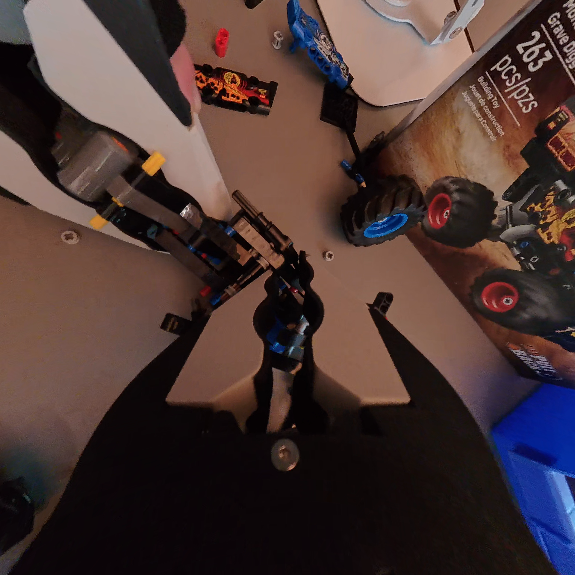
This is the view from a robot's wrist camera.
the surface at (556, 81) distance to camera ... 9.9 centimeters
the surface at (54, 230) distance to camera ... 14.0 centimeters
the surface at (175, 66) distance to camera ... 8.9 centimeters
